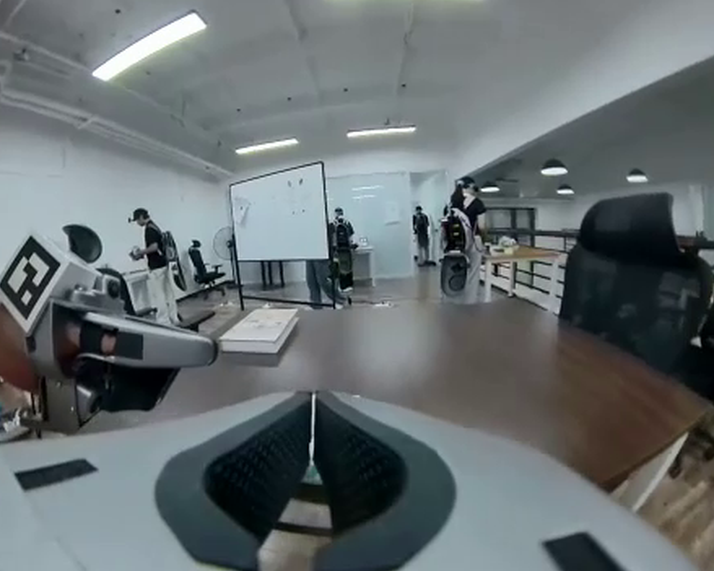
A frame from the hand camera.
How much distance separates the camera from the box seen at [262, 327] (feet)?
roughly 2.3 feet
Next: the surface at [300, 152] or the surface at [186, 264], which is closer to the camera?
the surface at [186, 264]
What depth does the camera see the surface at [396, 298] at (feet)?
roughly 12.8 feet
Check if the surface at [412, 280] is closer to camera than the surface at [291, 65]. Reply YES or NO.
NO
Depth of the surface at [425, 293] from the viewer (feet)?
roughly 13.3 feet
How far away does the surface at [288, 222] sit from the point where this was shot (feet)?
roughly 7.4 feet
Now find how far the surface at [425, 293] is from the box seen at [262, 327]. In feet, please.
roughly 12.0 feet
